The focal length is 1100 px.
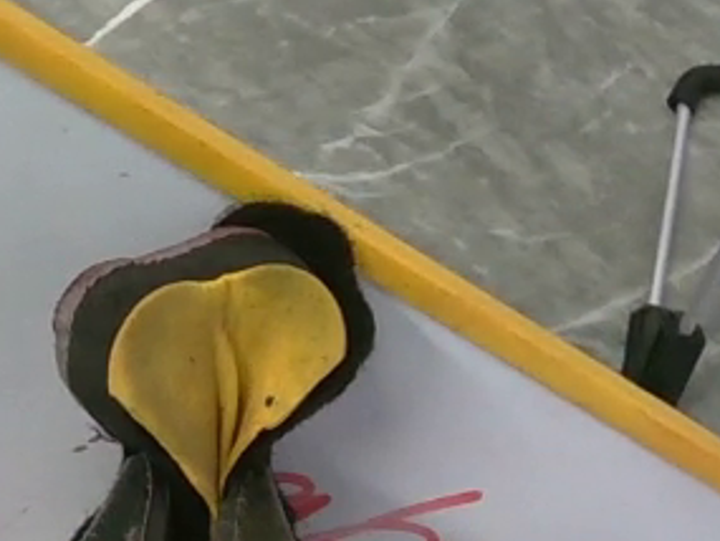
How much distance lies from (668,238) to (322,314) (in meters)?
0.292

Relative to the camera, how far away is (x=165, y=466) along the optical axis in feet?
0.427

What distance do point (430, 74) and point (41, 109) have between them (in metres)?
0.291

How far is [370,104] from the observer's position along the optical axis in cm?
41.4

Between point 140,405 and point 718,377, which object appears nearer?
point 140,405

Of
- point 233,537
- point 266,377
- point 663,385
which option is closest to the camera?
point 233,537

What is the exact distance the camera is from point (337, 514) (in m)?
0.159

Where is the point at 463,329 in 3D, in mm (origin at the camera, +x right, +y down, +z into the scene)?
(14, 8, 150)

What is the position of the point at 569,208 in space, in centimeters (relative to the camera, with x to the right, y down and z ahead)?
(7.4, -2.2, 40.8)

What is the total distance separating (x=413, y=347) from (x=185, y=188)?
0.037 meters

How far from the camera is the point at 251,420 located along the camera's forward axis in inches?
5.34

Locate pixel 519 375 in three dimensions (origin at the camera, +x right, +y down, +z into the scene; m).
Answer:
(0.021, 0.014, 0.149)

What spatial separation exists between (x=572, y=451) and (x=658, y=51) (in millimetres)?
310

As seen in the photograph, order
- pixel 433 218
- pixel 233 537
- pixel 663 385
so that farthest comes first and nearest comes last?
1. pixel 433 218
2. pixel 663 385
3. pixel 233 537

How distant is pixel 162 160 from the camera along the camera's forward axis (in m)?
0.144

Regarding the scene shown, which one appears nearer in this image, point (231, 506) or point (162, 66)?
point (231, 506)

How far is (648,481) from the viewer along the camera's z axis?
155mm

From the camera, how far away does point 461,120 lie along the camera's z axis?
0.415 meters

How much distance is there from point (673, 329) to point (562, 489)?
8.57 inches

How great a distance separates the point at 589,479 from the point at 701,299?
24.5 cm

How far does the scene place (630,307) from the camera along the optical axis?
39.9cm

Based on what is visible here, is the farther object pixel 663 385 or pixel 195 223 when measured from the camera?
pixel 663 385

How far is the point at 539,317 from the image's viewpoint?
39.3cm
